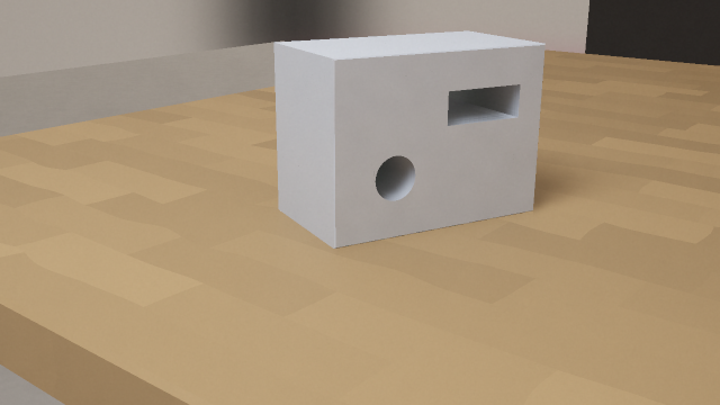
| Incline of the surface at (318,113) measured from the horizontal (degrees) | 90 |
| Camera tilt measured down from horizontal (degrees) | 18 |
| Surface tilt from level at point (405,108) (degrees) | 90 |
